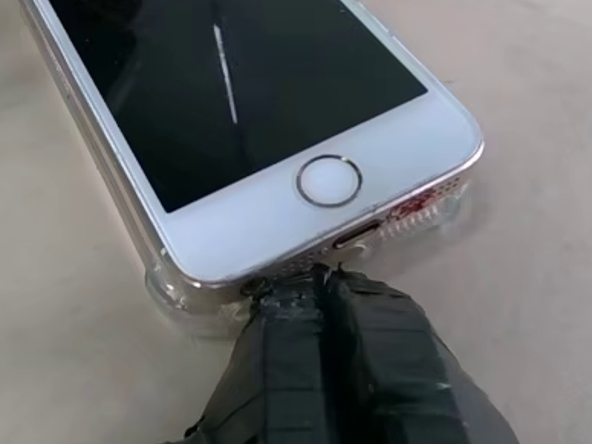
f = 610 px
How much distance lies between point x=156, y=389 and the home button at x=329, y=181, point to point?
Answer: 1.8in
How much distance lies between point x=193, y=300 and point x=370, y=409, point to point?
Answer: 1.7in
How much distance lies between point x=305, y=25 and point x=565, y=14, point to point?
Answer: 2.6in
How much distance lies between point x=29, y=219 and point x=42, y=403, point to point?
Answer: 1.5in
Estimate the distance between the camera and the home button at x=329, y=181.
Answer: 4.1in
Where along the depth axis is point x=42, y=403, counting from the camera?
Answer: 3.8in
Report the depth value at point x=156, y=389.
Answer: 3.9in
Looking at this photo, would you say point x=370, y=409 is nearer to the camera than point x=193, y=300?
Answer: yes
